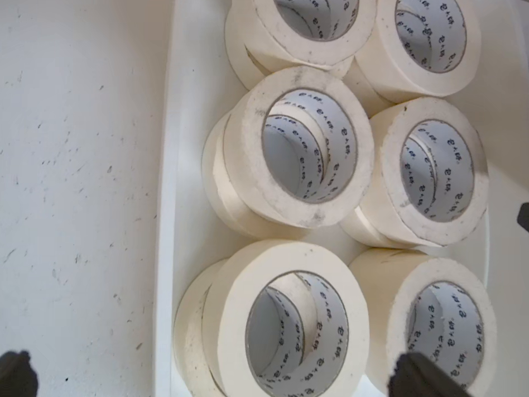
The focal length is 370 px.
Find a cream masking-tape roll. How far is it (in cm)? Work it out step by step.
Location: (292, 396)
Edges: (202, 337), (368, 337)
Apparent size = 368 - 202 = 166 px
Real size ~ 12.0 cm
Depth = focal length * real size / apparent size = 370 * 12.0 / 166 = 26.7 cm
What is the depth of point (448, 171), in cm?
34.2
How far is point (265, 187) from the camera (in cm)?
25.9
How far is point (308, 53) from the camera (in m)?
0.283
